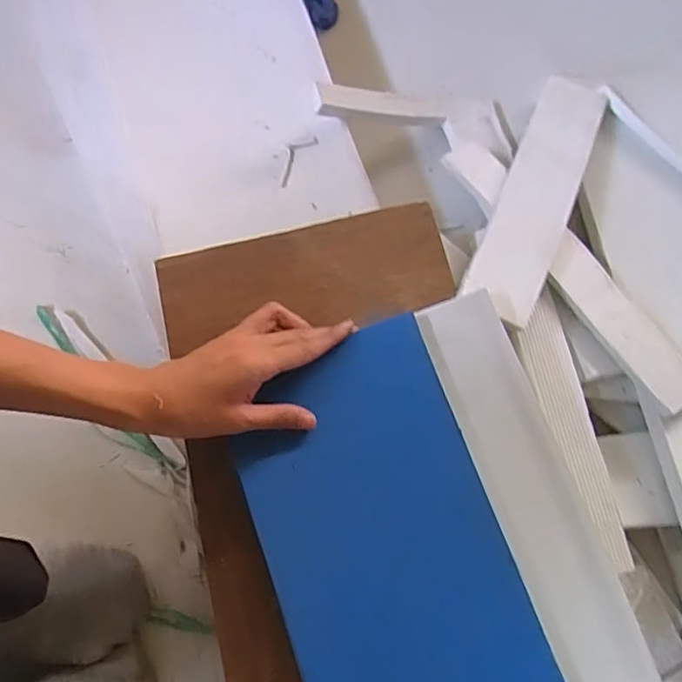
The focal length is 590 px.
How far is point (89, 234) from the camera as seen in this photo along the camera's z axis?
54.0 cm

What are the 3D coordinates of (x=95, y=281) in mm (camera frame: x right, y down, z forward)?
(-218, -53, 527)

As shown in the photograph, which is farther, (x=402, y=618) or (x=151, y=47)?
(x=151, y=47)

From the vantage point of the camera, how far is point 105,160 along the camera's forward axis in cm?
56.2

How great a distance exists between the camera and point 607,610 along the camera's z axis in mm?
386

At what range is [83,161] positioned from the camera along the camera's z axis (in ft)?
1.854

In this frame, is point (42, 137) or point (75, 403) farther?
point (42, 137)

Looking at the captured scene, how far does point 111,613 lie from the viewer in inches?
16.79

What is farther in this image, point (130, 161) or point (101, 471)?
point (130, 161)

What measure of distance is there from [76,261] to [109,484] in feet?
0.663

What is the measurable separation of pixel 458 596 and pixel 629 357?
22.8 cm

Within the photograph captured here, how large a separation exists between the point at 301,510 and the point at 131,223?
0.991ft

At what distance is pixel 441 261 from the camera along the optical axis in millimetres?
471

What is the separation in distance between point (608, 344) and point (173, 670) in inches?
16.29

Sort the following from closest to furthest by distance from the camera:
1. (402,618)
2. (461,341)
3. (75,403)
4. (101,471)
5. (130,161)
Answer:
(75,403), (402,618), (461,341), (101,471), (130,161)

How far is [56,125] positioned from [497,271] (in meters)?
0.440

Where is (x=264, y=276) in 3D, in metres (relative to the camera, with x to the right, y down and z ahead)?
(-0.060, -0.051, 0.464)

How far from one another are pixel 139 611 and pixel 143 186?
0.356m

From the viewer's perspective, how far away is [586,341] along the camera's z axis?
474 mm

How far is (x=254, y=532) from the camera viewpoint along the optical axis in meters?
0.396

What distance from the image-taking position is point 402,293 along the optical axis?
0.464 metres

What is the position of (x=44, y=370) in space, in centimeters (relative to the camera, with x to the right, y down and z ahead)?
(-16.9, 1.7, 33.7)

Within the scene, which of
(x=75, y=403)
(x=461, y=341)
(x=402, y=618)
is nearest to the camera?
(x=75, y=403)
